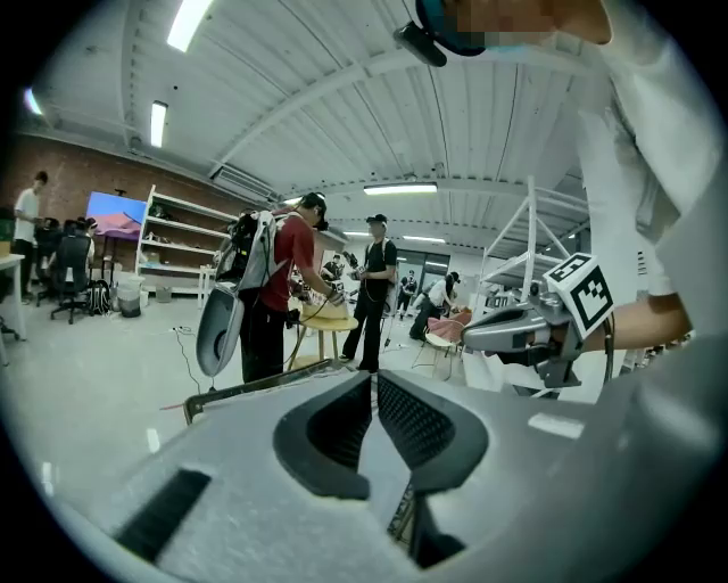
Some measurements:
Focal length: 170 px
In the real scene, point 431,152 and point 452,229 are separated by 2.7m, point to point.
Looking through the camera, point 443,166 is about 2.1m away.
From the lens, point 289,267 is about 0.9m away.
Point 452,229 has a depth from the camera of 4.2m.
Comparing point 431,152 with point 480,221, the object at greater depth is point 480,221.
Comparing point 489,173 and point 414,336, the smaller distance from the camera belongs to point 489,173.
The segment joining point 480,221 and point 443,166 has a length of 2.0m.
